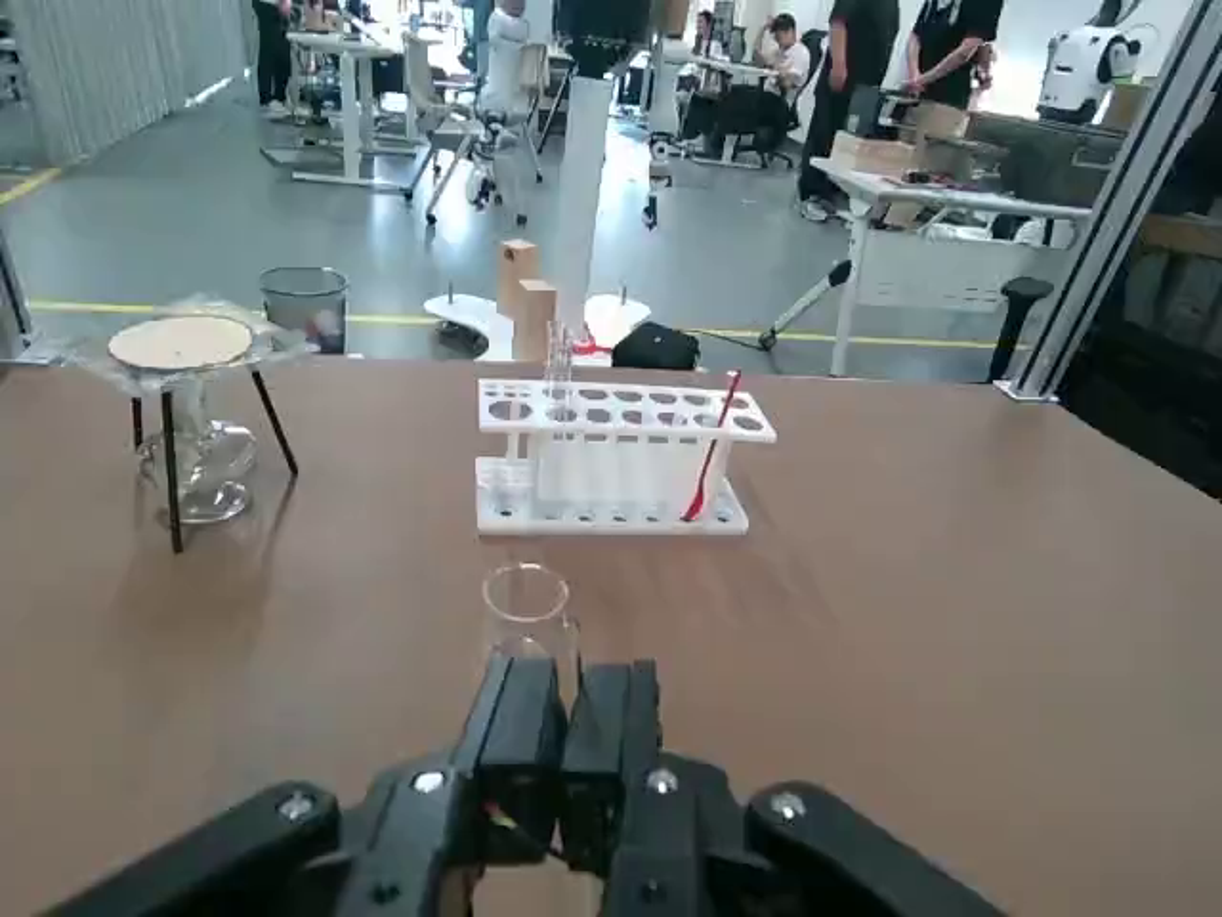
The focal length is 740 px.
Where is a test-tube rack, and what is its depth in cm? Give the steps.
Position in the image: (600, 459)
Edge pixels: (622, 534), (627, 385)
Apparent size = √((627 - 622)² + (534 - 385)²) = 149 px
Real size ≈ 11.8 cm
Distance from the camera = focal length × real size / apparent size = 740 × 11.8 / 149 = 58.6 cm
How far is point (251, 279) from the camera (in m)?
2.918
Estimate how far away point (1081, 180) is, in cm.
240.1
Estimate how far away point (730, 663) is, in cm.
48.8
